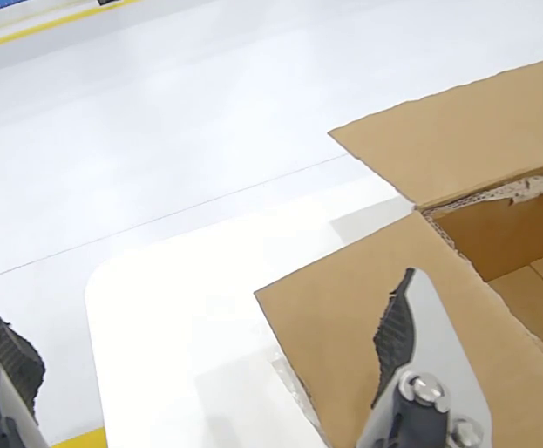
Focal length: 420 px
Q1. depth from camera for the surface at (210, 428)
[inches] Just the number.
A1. 13.7

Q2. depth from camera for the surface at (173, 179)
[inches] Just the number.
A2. 57.5

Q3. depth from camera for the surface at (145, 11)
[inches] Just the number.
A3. 91.8

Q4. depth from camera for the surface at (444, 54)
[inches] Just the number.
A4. 76.5

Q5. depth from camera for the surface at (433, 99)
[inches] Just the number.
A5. 15.1

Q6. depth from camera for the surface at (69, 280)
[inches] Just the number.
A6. 46.6

